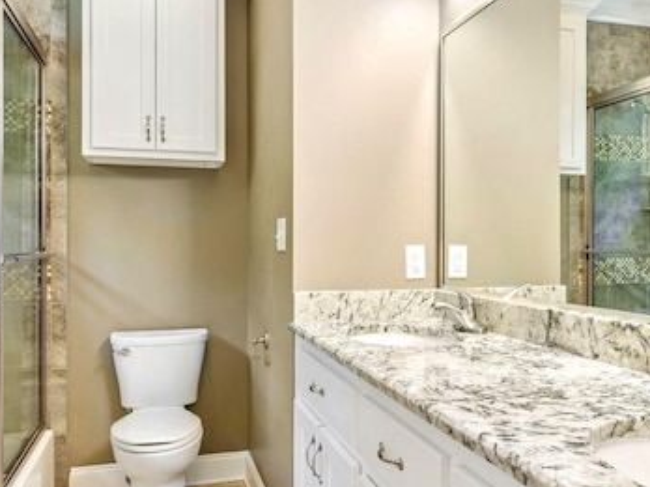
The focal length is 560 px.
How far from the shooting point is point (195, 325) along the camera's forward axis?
2.76 metres

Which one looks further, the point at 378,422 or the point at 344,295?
the point at 344,295

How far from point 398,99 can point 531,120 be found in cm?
50

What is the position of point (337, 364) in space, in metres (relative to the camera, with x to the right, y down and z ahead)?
(0.03, 0.32, 1.44)

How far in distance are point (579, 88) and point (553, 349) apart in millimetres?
681

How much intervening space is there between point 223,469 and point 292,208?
1562mm

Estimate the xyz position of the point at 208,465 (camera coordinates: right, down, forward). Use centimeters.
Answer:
(-57, 109, 273)

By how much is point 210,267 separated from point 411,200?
1.21 m

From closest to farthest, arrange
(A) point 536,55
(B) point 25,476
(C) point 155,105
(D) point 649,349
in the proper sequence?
(D) point 649,349 → (A) point 536,55 → (B) point 25,476 → (C) point 155,105

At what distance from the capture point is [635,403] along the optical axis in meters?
0.91

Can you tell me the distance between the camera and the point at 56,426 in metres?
2.57

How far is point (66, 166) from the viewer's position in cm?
259

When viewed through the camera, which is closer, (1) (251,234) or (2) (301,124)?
(2) (301,124)

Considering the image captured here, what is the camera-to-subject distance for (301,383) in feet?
5.95

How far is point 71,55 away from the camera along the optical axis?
2.60m

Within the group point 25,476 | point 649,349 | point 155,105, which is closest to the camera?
point 649,349

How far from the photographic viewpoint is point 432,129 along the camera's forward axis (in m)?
2.03

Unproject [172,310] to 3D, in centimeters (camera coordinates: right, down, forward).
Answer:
(-74, 33, 274)

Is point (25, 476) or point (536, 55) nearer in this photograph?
point (536, 55)

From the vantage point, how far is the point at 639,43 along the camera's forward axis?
4.06 feet

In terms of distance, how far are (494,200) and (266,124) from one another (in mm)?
1016

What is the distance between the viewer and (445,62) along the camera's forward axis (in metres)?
1.98

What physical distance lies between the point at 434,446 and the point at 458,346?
0.61 meters
